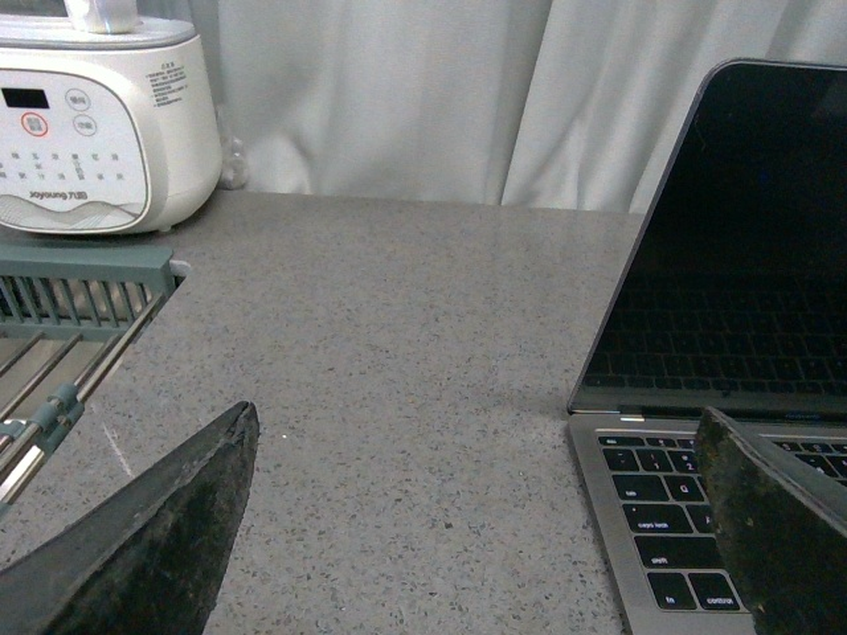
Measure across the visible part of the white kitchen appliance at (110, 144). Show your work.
True size ≈ 16.5 cm
Opposite edges: (110, 29), (110, 232)
Size in pixels = 232 − 29 = 203 px
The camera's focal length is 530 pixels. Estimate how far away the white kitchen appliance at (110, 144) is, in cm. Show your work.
Distance from the camera = focal length × true size / size in pixels = 530 × 16.5 / 203 = 43.1 cm
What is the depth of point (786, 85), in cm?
18.5
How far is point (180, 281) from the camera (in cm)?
48.1
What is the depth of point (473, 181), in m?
0.626
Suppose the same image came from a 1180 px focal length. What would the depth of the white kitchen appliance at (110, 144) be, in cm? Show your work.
Distance from the camera = focal length × true size / size in pixels = 1180 × 16.5 / 203 = 95.9 cm
